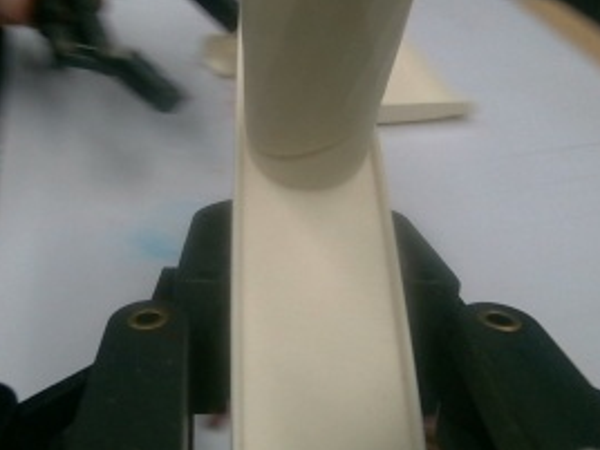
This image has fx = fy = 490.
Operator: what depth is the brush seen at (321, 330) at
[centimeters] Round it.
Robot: The camera is 8 cm from the brush seen at (321, 330).
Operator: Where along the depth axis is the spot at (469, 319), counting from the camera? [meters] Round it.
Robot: Close to 0.07 m.
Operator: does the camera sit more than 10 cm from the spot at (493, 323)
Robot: no
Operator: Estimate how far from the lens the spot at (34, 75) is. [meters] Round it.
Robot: Close to 0.34 m.
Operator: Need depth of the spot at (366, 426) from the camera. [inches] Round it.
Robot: The spot at (366, 426) sits about 3 in away.
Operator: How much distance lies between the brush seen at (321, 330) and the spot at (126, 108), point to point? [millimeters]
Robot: They're about 297 mm apart.
